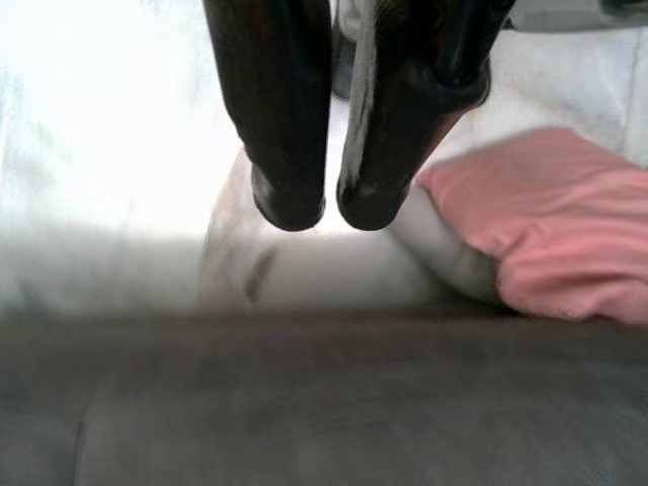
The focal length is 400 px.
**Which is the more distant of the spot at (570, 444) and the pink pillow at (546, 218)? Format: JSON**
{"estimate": "pink pillow at (546, 218)"}

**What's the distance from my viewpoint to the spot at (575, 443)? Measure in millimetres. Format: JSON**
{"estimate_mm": 286}

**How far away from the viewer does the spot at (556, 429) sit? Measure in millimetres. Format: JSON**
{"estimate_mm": 291}

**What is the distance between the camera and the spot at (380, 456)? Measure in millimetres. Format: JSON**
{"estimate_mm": 282}

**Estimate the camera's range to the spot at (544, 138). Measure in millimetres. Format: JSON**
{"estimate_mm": 603}

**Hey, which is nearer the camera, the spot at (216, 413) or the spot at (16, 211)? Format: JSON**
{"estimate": "spot at (216, 413)"}

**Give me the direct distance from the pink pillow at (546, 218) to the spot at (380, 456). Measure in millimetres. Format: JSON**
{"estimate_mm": 342}

